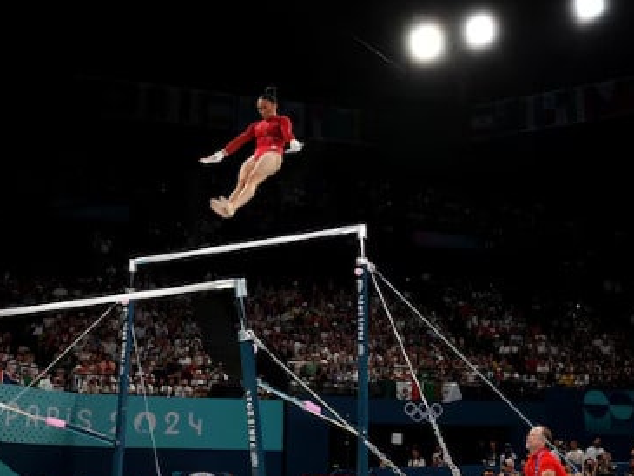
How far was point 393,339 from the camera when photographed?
26545 mm

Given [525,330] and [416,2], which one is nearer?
[416,2]

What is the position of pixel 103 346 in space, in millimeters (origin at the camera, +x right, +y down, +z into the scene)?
(-5565, 2833, 23219)

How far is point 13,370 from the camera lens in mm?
19399

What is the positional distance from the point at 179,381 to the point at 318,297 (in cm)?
727

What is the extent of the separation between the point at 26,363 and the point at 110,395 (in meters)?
2.05

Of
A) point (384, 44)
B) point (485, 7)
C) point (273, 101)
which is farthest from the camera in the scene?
point (384, 44)

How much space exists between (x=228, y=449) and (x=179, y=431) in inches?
56.3

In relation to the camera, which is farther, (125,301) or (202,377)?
(202,377)

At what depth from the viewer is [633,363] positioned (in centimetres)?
2880

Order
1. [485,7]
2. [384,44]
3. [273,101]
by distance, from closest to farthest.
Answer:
[273,101] → [485,7] → [384,44]

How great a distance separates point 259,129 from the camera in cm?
891

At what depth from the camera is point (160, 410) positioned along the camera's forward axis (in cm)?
2168

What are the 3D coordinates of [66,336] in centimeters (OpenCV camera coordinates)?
(-657, 258, 2345)

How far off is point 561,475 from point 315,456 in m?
14.9

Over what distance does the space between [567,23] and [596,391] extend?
1061cm

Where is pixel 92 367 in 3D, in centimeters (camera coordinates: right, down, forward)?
(-553, 320, 2203)

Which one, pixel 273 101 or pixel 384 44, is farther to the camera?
pixel 384 44

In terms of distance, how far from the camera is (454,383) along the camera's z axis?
24558 mm

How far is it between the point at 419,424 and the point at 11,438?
11055 mm

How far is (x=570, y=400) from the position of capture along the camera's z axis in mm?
24890

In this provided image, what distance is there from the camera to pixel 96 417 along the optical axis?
20950 millimetres

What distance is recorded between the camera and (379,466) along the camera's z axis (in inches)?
898
